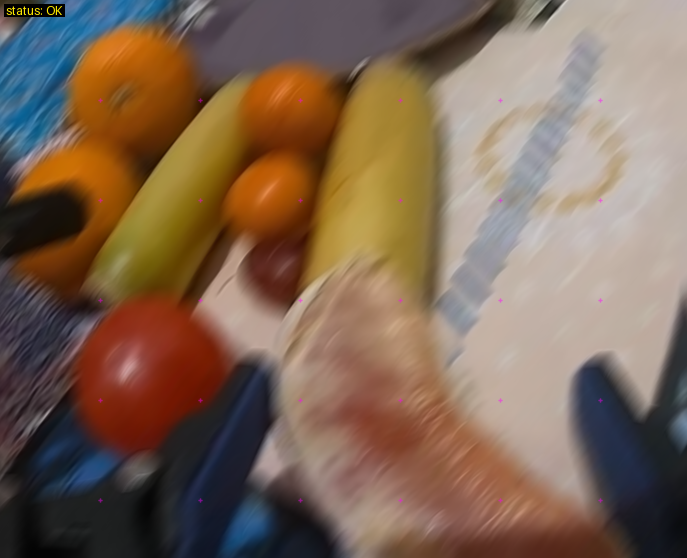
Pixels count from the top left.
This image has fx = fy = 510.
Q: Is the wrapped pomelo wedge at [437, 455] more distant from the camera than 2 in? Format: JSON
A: {"value": true}
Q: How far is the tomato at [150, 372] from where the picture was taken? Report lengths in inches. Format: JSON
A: {"value_in": 4.9}
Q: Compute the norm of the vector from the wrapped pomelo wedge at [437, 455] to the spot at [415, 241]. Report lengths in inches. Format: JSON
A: {"value_in": 2.4}
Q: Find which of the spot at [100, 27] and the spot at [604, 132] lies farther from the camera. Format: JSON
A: {"value": "spot at [100, 27]"}
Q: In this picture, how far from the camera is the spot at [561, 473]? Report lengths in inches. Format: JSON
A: {"value_in": 4.6}
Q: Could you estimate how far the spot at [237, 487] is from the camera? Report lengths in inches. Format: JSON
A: {"value_in": 3.7}
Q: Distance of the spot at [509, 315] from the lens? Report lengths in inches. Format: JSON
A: {"value_in": 5.7}
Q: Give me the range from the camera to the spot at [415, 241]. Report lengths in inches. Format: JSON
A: {"value_in": 5.4}
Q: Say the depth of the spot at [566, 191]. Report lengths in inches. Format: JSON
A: {"value_in": 6.3}
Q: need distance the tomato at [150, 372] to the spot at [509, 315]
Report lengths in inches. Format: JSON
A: {"value_in": 4.0}
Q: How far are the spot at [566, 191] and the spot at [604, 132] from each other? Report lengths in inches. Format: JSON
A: {"value_in": 1.4}
